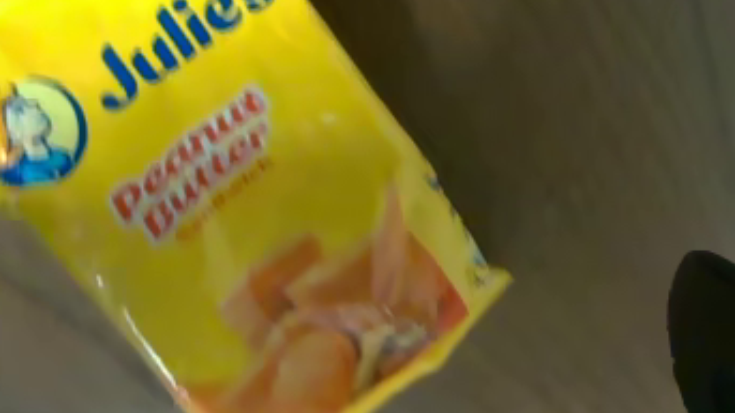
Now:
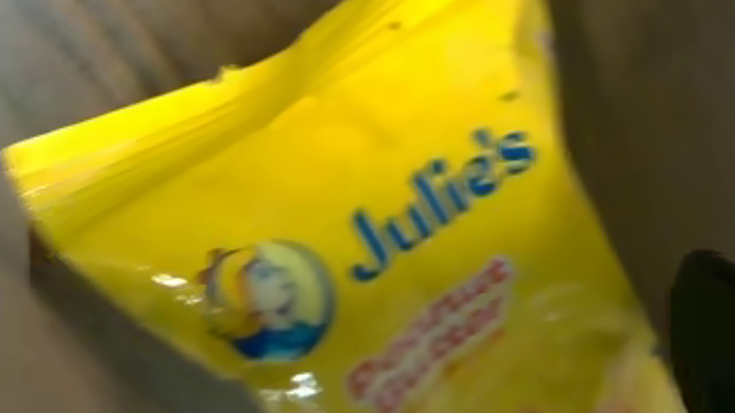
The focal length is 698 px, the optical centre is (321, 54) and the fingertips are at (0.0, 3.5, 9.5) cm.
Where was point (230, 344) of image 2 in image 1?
out of view
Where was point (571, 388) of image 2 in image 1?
[347, 213]
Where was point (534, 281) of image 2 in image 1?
[290, 112]
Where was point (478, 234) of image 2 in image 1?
[226, 65]
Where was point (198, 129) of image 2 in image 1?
out of view
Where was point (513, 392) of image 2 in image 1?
[288, 217]
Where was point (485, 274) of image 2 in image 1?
[239, 104]
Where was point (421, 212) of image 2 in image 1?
[167, 45]
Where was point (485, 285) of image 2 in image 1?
[241, 115]
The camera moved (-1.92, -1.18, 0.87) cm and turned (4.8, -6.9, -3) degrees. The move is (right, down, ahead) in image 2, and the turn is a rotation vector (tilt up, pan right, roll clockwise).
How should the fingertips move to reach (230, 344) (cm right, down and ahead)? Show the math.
Same point in image 1: out of view, so can't triangulate
Depth: about 7.3 cm
Right of the camera = (x - centre x) * depth / focal length = (230 - 321) * 7.3 / 698 = -1.0 cm
Down from the camera = (y - centre y) * depth / focal length = (344 - 54) * 7.3 / 698 = 3.0 cm
Offset = (right, down, depth) - fingertips = (-1.0, 3.0, 7.3) - (0.0, 3.5, 9.5) = (-1.0, -0.5, -2.2) cm
Between the fingers? maybe
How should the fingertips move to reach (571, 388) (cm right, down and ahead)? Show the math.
Same point in image 1: (347, 213)
Lens distortion: small
Corrected for the turn = (347, 213) rotated by (-4.8, 6.9, 3) degrees = (423, 282)
Shift in x = 423 - 571 = -148 px
Pixels from centre = 423 - 321 = 102 px
Depth = (focal length * move right - pixels from centre * move ahead) / shift = (698 * (-1.92) - 102 * 0.87) / (-148) = (-1340.16 - 88.74) / (-148) = -1428.9 / (-148) = 9.7 cm
Right of the camera = (x - centre x) * depth / focal length = (571 - 321) * 9.7 / 698 = 3.5 cm
Down from the camera = (y - centre y) * depth / focal length = (388 - 54) * 9.7 / 698 = 4.6 cm
Offset = (right, down, depth) - fingertips = (3.5, 4.6, 9.7) - (0.0, 3.5, 9.5) = (3.5, 1.1, 0.2) cm
Between the fingers? maybe
